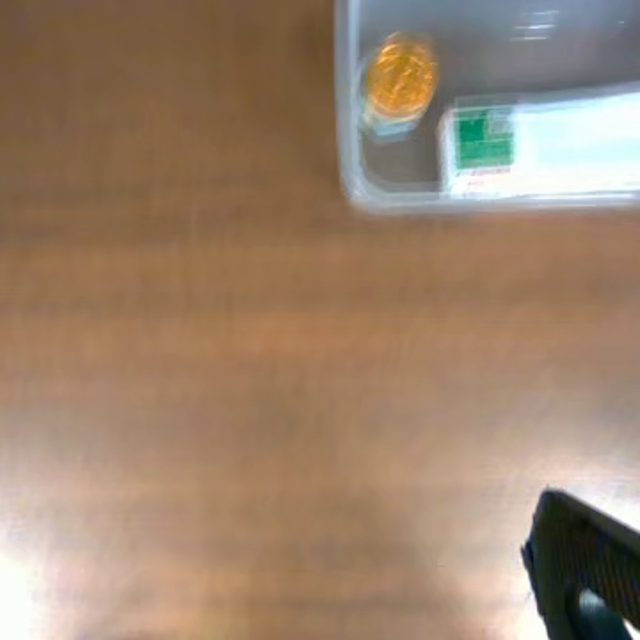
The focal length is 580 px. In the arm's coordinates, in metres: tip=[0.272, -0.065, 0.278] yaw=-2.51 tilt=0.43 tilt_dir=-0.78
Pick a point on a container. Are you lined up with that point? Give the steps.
Container: pixel (516, 45)
Spot straight below the gripper: (286, 357)
Error right in the image ≈ 0.143 m
Error up in the image ≈ 0.201 m
Image right, in the arm's axes = (cos(yaw), sin(yaw)) = (cos(-2.51), sin(-2.51)) = (-0.807, -0.590)
Image up, in the arm's axes = (-sin(yaw), cos(yaw)) = (0.590, -0.807)
Move = error right × image right + error up × image up = 0.143 × (-0.807, -0.590) + 0.201 × (0.590, -0.807) = (0.003, -0.247) m
Target = tip + move = (0.272, -0.065) + (0.003, -0.247) = (0.275, -0.312) m
Distance to move = √(0.003² + (-0.247)²) = 0.247 m
Lined up (within 0.02 m)? 0.247 ≥ 0.02, so no
